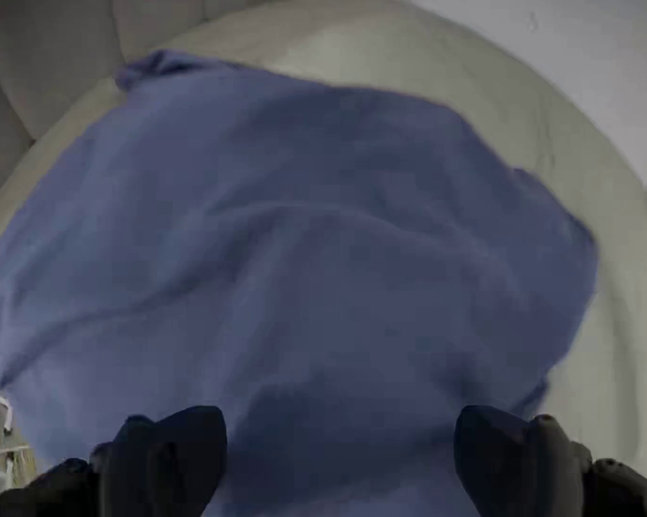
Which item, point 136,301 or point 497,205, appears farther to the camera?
point 497,205

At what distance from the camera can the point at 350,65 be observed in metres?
0.253

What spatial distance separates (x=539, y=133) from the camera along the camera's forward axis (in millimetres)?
283

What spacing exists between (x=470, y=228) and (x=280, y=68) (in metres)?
0.235

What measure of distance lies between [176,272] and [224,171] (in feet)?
0.219

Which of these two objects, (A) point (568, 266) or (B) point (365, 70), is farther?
(B) point (365, 70)

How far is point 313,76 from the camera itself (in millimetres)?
231

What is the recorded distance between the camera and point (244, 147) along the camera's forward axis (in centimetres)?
16.4

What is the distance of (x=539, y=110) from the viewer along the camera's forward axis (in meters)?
0.336

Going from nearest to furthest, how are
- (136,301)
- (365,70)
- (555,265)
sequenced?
(136,301), (555,265), (365,70)

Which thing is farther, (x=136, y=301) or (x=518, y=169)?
(x=518, y=169)

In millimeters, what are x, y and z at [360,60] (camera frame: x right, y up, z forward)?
(38, 235, 264)

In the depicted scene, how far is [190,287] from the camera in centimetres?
13.6

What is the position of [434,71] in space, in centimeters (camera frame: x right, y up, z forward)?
(14.0, 25.6, 28.8)

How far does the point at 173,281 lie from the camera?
0.443ft

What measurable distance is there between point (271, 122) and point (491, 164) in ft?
0.577

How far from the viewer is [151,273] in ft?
0.444

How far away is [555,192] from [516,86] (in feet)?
0.995

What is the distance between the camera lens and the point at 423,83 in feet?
0.862

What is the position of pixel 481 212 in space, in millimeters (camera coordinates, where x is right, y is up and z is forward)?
(110, 36, 168)

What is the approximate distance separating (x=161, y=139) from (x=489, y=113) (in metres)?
0.350

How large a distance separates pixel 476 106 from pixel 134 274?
0.378 metres

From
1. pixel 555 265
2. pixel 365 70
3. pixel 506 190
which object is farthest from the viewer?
pixel 365 70
